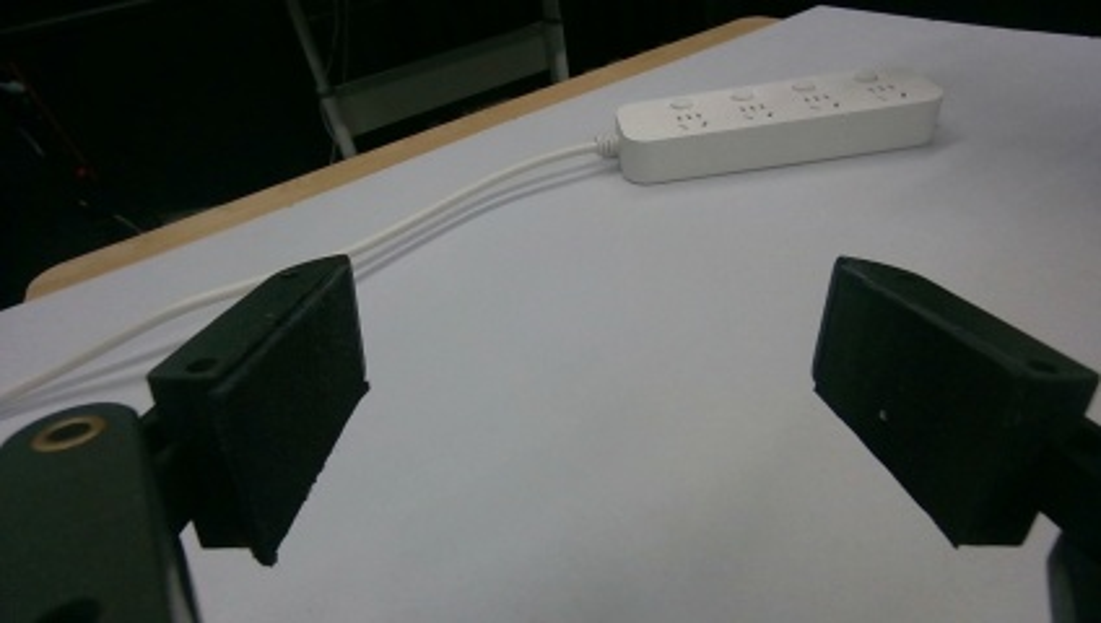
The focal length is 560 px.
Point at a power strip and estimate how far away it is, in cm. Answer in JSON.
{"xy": [780, 123], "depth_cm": 34.9}
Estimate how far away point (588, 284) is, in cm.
29.9
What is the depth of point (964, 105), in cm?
40.3
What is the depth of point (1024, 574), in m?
0.161
